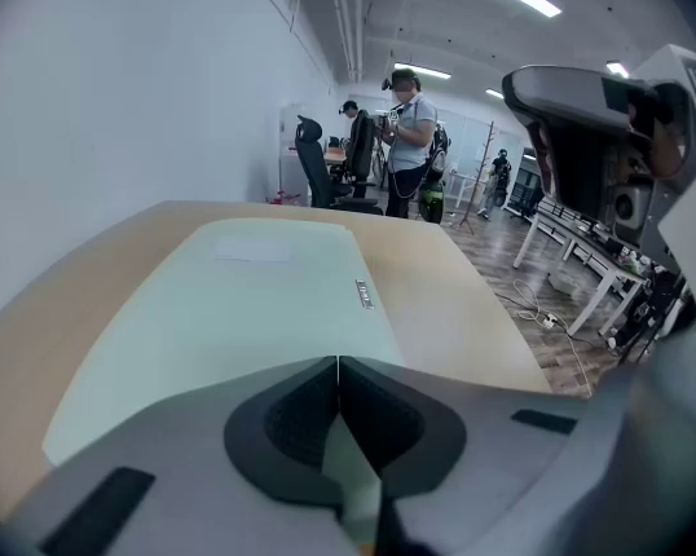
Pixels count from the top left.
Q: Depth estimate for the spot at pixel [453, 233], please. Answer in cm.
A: 273.0 cm
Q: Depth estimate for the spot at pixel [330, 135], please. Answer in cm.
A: 376.1 cm
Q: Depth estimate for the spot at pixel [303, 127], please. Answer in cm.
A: 108.4 cm
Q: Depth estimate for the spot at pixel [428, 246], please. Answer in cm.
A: 43.1 cm
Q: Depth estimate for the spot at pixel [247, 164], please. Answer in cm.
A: 118.5 cm
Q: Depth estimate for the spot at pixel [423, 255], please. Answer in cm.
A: 39.0 cm
